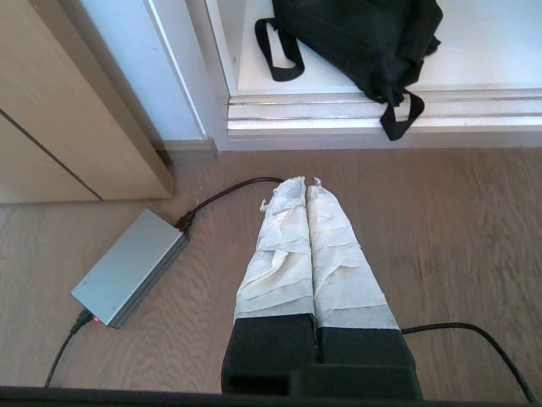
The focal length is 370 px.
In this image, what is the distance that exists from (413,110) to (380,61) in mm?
123

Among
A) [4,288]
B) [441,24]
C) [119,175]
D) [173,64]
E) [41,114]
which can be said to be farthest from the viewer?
[441,24]

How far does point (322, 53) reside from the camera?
810 millimetres

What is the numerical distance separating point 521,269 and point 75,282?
0.906 m

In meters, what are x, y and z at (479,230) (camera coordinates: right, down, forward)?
(0.425, 0.056, 0.748)

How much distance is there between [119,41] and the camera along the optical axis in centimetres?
55.6

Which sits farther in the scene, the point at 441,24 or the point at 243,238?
the point at 441,24

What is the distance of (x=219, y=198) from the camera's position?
0.822m

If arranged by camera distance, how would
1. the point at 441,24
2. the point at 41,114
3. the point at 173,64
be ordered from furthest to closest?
the point at 441,24, the point at 173,64, the point at 41,114

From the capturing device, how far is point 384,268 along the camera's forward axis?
729 millimetres

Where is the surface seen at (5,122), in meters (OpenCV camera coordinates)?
(-0.401, -0.122, 0.547)

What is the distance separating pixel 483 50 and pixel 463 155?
0.826 ft

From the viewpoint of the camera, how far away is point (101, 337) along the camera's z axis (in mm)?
712

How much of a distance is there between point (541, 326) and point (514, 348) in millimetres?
68

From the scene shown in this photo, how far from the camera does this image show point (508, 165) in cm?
80.5

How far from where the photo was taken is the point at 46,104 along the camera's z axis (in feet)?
1.675

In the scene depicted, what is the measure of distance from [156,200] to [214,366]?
378 millimetres

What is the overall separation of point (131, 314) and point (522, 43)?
3.435ft

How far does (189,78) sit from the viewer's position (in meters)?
0.645

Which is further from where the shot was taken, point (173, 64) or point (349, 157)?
point (349, 157)

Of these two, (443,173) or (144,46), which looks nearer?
(144,46)

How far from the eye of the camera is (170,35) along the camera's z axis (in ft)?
1.825

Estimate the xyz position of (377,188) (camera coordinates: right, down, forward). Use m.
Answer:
(0.234, -0.032, 0.805)
